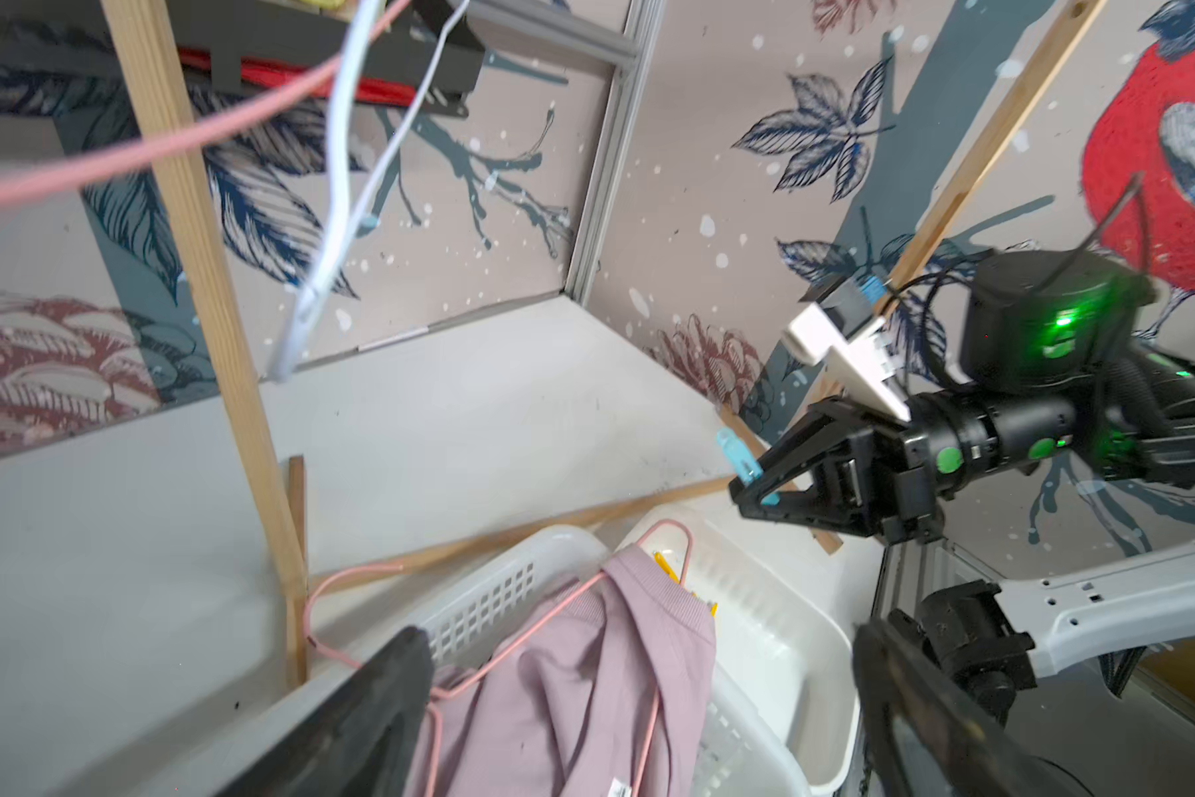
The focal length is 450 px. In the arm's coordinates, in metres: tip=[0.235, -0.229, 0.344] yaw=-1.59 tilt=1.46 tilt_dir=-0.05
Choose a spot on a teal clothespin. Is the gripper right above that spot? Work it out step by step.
Teal clothespin: at (737, 452)
Where the gripper would land: below the image
Offset right in the image: about 0.093 m
Offset up in the image: about 0.169 m
Image right, in the arm's axes = (cos(yaw), sin(yaw)) = (cos(-1.59), sin(-1.59)) = (-0.019, -1.000)
Image up, in the arm's axes = (-sin(yaw), cos(yaw)) = (1.000, -0.019)
Move = offset right * image right + offset up * image up = 0.093 * (-0.019, -1.000) + 0.169 * (1.000, -0.019) = (0.167, -0.096) m
New position = tip + move = (0.235, -0.229) + (0.167, -0.096) = (0.402, -0.325) m
Length of the move = sqrt(0.167^2 + (-0.096)^2) = 0.193 m
Lined up (within 0.02 m)? 0.193 >= 0.02, so no
